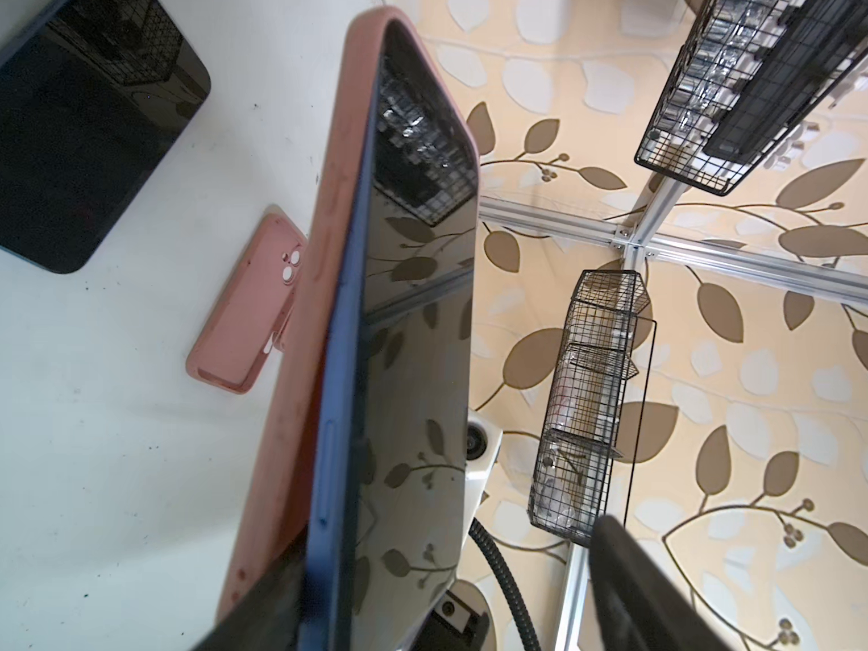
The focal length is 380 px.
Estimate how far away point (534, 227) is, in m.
0.787
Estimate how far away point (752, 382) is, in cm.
66.5
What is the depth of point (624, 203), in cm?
67.9
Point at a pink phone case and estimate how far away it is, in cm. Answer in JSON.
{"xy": [248, 317], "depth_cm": 34.4}
